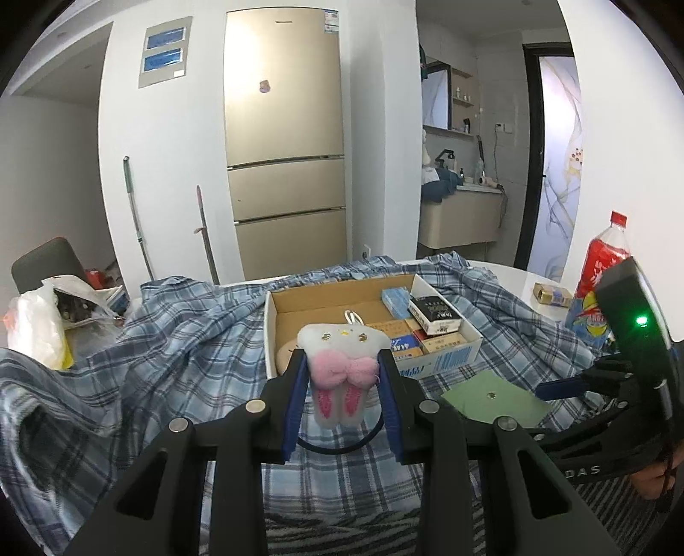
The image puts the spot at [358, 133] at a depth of 143.4 centimetres.
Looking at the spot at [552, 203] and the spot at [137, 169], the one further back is the spot at [552, 203].
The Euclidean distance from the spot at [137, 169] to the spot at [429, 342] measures 176.3 centimetres.
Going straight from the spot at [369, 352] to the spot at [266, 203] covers 108.8 centimetres.
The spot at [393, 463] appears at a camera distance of 18.6 centimetres.
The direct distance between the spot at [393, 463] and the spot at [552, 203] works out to 206.5 centimetres.
